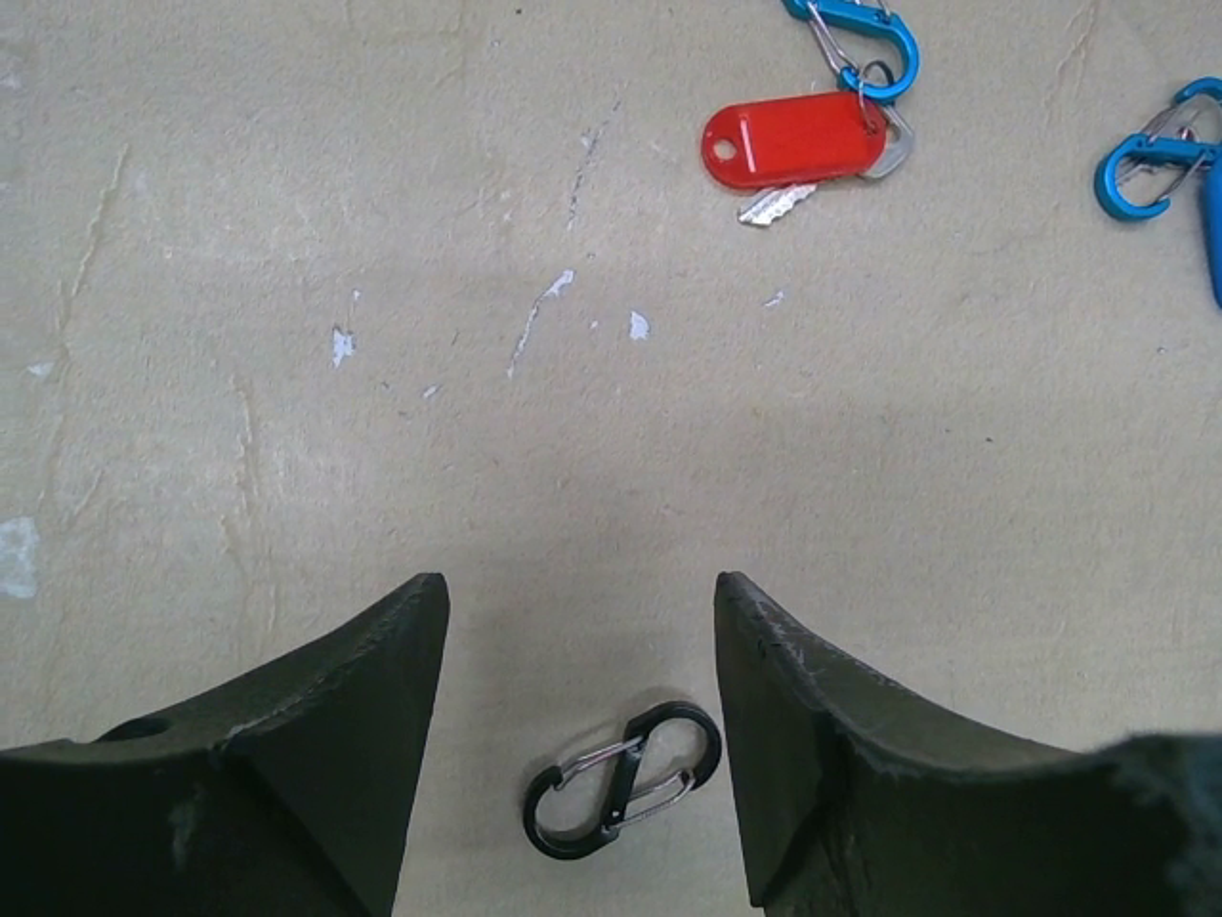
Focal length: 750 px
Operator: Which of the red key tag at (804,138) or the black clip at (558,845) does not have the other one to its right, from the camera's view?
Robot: the red key tag
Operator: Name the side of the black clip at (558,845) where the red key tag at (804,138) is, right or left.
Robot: right
